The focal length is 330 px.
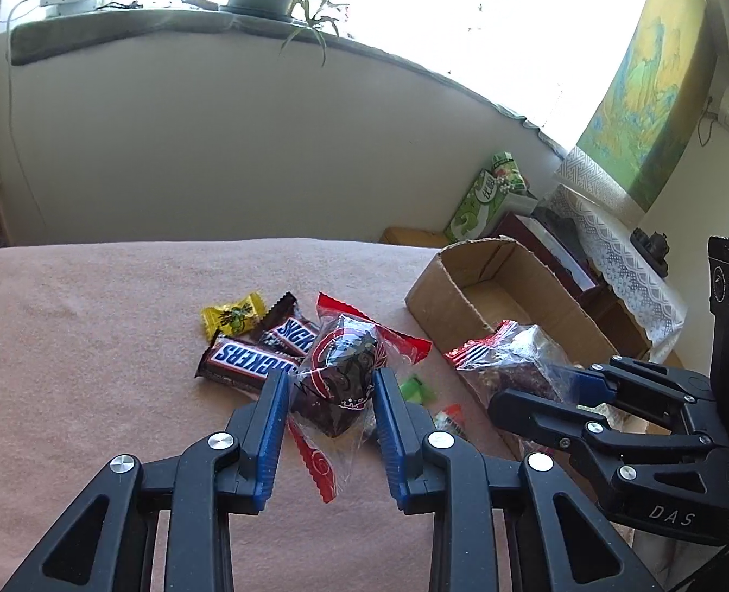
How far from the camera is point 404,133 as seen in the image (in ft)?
2.275

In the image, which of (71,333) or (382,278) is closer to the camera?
(71,333)

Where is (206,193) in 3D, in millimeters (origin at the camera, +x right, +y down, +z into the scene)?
(-317, -209, 602)

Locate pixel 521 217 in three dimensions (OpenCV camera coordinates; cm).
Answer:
(46.7, -22.6, 89.1)

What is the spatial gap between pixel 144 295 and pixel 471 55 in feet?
5.866

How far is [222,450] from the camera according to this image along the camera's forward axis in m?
0.072

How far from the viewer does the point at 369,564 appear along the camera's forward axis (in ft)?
0.473

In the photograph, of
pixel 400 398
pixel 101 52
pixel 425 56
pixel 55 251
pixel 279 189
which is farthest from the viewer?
pixel 425 56

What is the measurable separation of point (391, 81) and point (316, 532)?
716 millimetres

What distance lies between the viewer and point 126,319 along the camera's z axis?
0.188m

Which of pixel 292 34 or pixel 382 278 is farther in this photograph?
pixel 292 34

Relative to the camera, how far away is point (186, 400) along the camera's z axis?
174 millimetres

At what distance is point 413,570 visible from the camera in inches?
5.77

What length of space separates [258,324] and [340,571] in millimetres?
171

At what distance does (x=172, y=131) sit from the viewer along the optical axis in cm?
47.3

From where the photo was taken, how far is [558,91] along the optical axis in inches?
63.09

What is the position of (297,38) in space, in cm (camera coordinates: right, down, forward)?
(-10.4, -44.8, 44.4)

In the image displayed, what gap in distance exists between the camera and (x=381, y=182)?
30.67 inches

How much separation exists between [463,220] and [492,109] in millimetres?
342

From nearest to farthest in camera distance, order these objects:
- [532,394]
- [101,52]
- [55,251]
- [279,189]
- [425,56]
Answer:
[532,394] < [55,251] < [101,52] < [279,189] < [425,56]

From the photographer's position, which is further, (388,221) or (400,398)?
(388,221)

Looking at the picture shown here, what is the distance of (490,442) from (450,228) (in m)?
0.840

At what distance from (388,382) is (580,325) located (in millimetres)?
313
